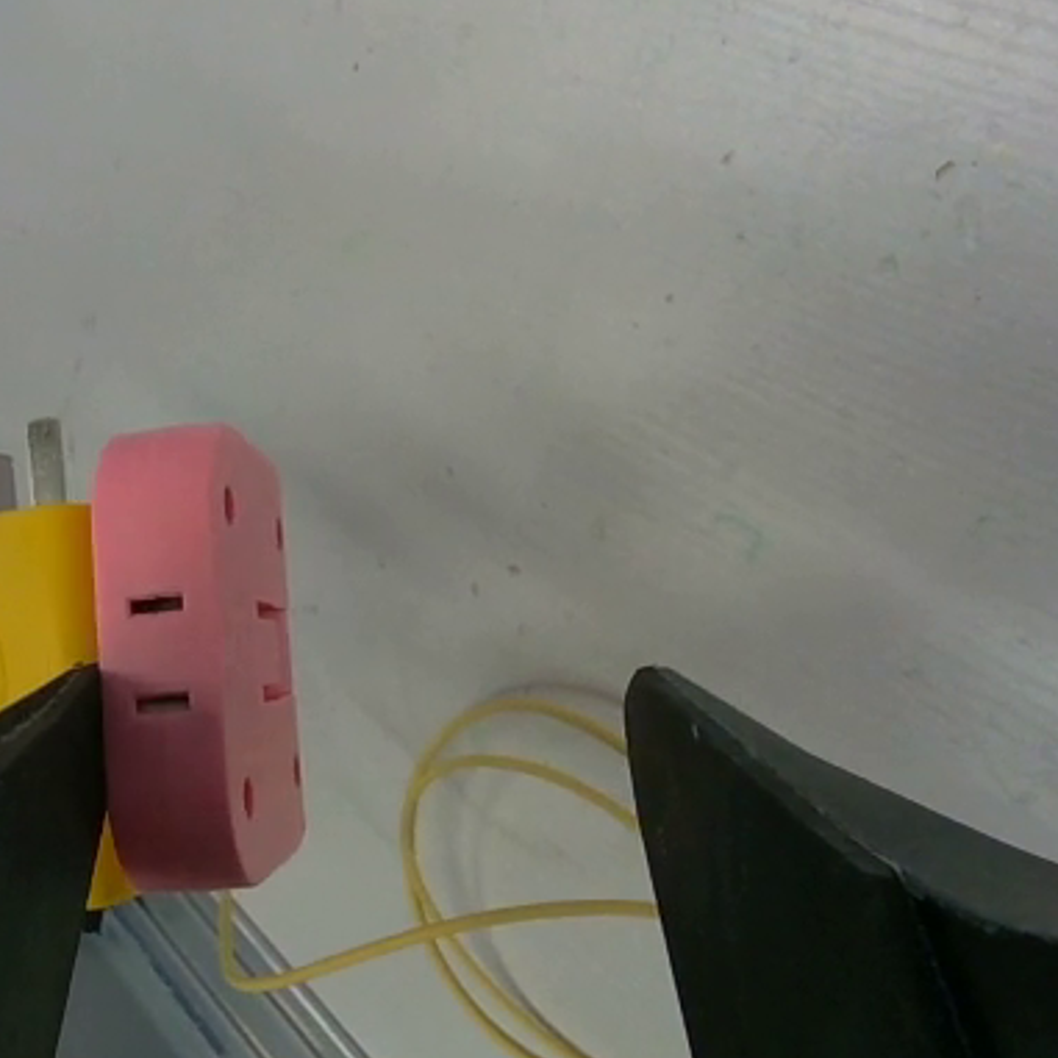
After mirroring the image top-to-bottom, is the pink plug on the left or right side?
Answer: left
Compared with the spot now at the image centre, does the pink plug slip out of the picture earlier or later when the camera turns left?
Answer: later
